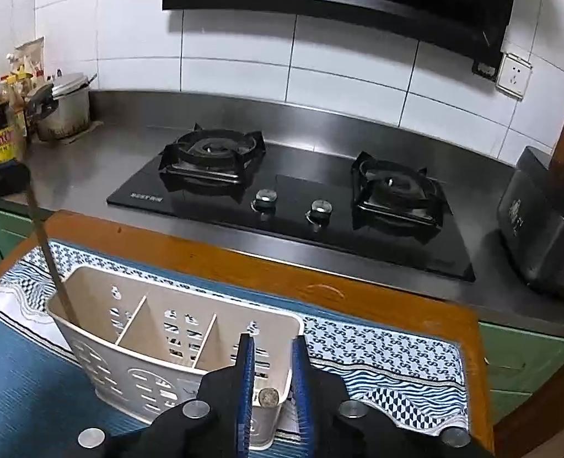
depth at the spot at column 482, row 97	30.9 inches
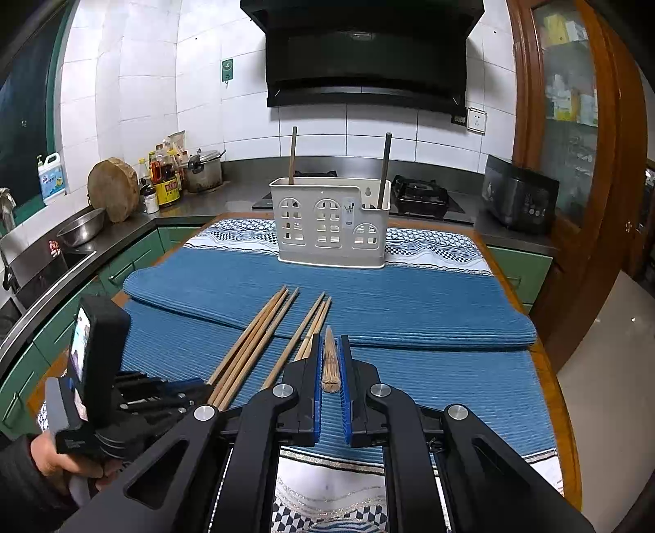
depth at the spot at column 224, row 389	9.3 inches
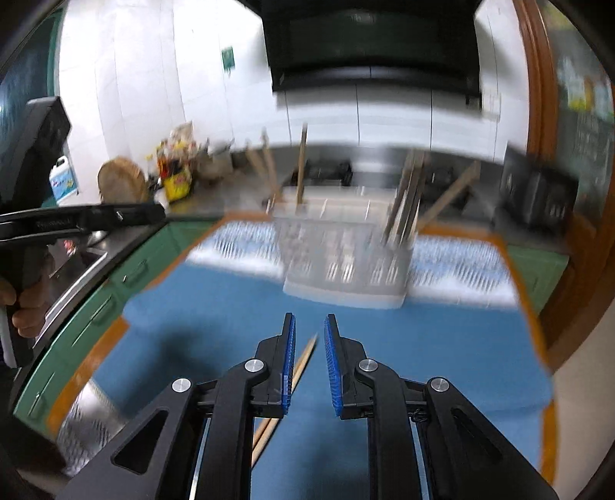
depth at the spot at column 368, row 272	12.0 inches
